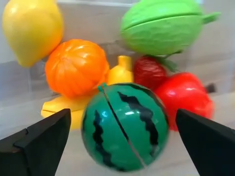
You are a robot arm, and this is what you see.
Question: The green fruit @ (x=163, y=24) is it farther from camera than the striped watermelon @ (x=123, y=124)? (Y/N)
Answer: Y.

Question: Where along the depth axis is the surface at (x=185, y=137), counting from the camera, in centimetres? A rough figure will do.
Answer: Estimated at 10 centimetres.

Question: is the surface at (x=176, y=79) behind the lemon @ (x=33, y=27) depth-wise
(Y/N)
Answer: Y.

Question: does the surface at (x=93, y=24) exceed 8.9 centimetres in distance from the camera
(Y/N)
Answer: Y.

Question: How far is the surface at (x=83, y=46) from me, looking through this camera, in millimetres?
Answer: 129 millimetres.

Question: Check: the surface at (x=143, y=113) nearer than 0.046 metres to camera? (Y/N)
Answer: N.

